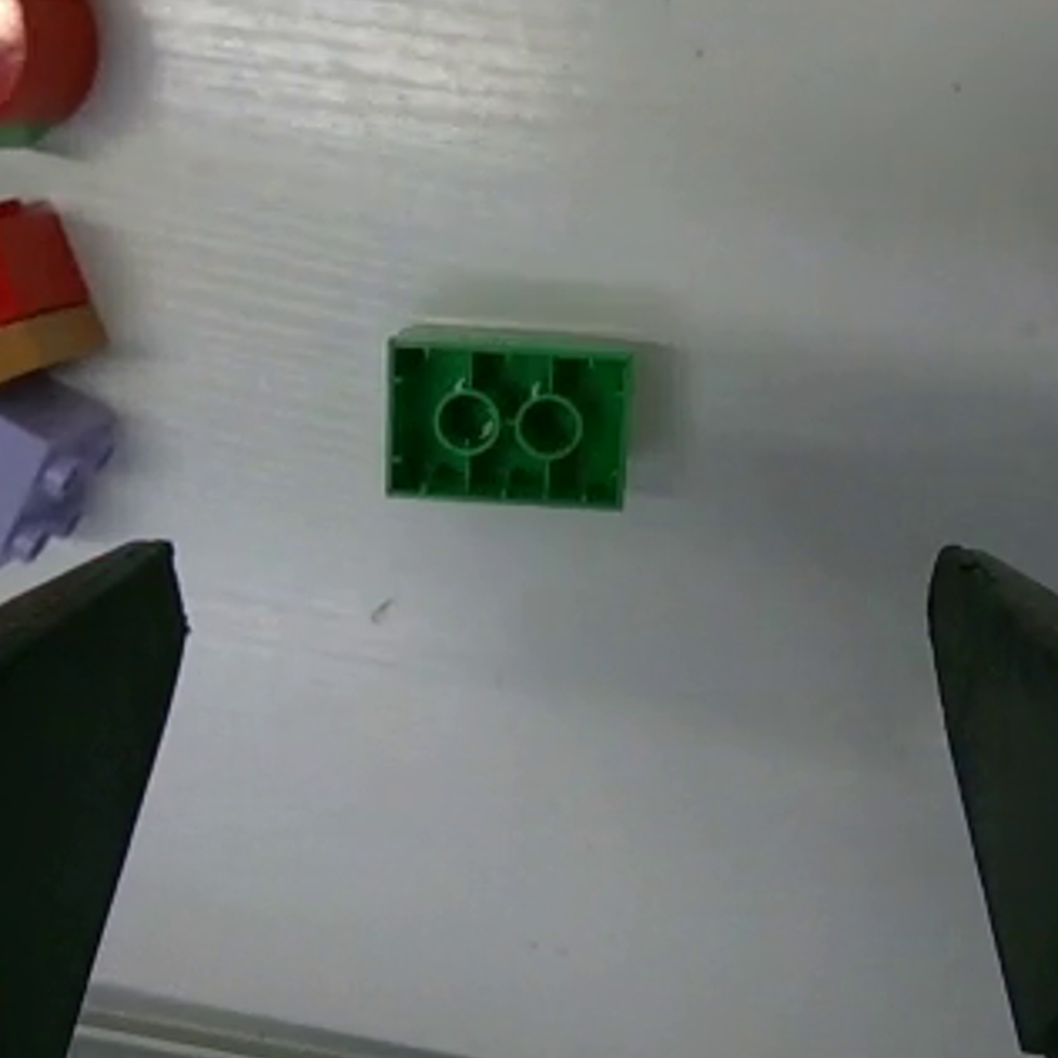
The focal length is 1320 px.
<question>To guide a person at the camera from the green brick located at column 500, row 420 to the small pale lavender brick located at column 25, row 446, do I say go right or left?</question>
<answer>left</answer>
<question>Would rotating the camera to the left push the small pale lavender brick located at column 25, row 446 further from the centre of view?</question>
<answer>no</answer>
